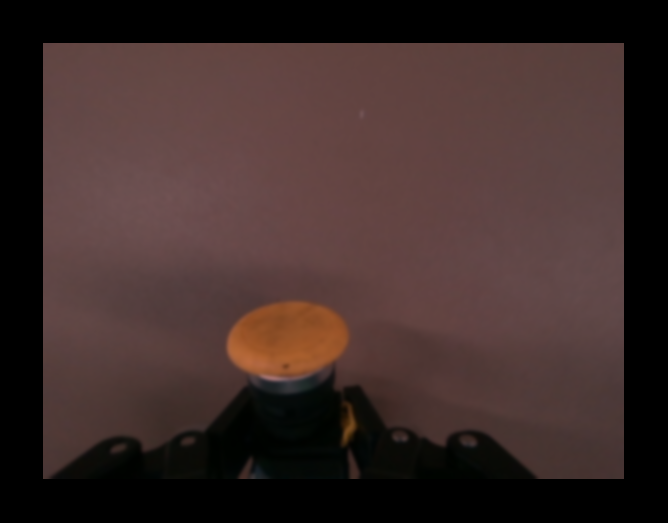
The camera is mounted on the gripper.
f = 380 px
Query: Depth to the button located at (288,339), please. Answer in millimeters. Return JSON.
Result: {"result_mm": 123}
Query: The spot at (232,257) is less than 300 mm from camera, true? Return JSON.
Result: {"result": true}
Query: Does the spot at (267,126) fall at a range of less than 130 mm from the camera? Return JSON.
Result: {"result": false}
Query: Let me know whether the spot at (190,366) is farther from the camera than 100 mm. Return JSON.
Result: {"result": true}
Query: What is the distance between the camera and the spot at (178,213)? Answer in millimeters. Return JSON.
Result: {"result_mm": 206}
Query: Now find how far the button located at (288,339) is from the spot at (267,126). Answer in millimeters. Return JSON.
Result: {"result_mm": 125}
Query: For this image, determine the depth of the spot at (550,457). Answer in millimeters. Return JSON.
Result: {"result_mm": 173}
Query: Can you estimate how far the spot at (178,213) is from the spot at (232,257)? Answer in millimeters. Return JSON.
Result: {"result_mm": 40}
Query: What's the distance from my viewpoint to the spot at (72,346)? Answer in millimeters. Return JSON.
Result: {"result_mm": 213}
